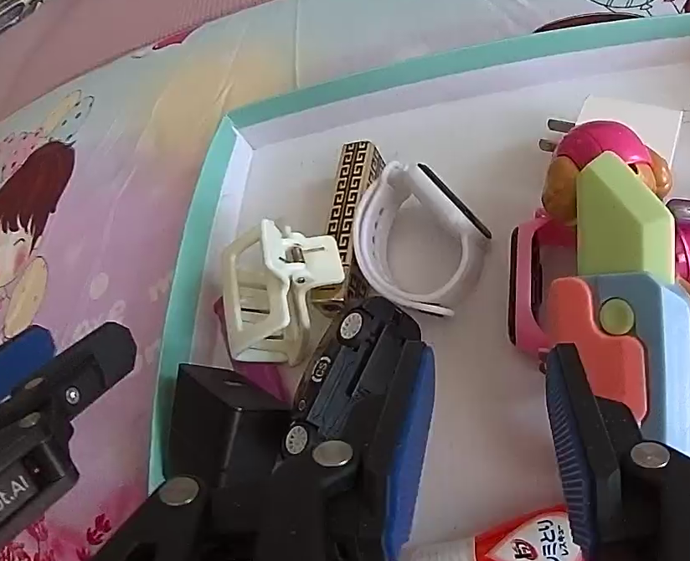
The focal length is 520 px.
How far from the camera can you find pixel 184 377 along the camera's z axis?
191 mm

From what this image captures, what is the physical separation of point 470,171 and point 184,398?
157 millimetres

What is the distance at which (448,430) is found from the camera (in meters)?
0.180

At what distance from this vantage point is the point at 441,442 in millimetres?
179

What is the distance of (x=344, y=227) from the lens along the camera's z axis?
0.214 m

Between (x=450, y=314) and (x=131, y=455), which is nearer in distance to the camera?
(x=450, y=314)

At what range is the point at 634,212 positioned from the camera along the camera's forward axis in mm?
123

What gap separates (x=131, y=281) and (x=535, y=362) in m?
0.233

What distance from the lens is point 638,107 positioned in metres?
0.174

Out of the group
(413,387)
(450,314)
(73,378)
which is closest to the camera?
(413,387)

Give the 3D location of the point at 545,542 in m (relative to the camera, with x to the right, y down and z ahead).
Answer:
(0.055, 0.081, 0.133)

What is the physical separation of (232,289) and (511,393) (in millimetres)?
118

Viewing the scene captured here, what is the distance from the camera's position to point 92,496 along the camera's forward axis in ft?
0.784

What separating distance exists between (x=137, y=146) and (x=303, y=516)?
0.347 metres

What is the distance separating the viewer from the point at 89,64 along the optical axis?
531mm

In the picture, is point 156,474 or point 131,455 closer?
point 156,474

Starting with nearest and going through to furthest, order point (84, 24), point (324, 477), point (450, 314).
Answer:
point (324, 477), point (450, 314), point (84, 24)

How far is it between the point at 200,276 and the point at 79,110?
31.5 cm

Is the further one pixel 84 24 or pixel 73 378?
pixel 84 24

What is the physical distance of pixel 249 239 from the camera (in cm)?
21.8

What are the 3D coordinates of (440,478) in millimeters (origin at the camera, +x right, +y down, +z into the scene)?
(31, 71, 174)

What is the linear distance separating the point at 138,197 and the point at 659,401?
1.053 feet

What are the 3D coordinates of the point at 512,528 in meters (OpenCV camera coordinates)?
(0.047, 0.080, 0.143)
